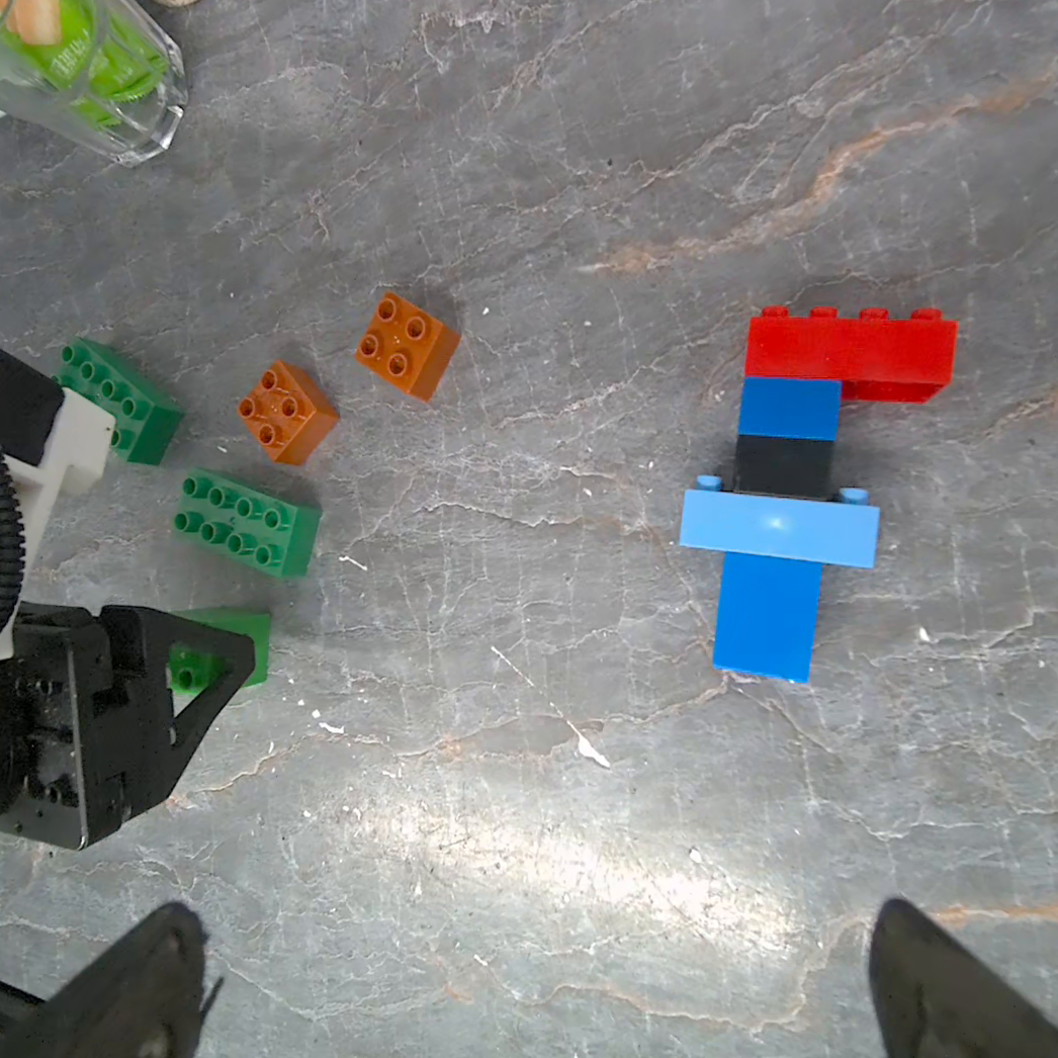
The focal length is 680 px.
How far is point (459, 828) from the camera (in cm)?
30.2
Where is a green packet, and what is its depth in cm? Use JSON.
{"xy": [127, 66], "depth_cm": 32.1}
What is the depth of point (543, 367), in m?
0.29
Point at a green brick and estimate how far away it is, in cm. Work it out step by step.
Pixel: (94, 374)
Edges: (61, 359), (168, 443)
Size in the image = √((168 - 61)² + (443 - 359)²) = 136 px
Actual size ≈ 6.7 cm
Depth = focal length · actual size / size in the image = 680 · 6.7 / 136 = 33.5 cm
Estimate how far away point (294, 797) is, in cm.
32.7
